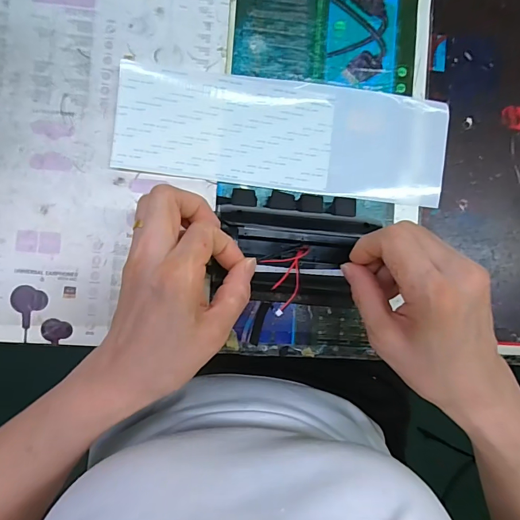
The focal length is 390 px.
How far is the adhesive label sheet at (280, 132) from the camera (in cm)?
35.5
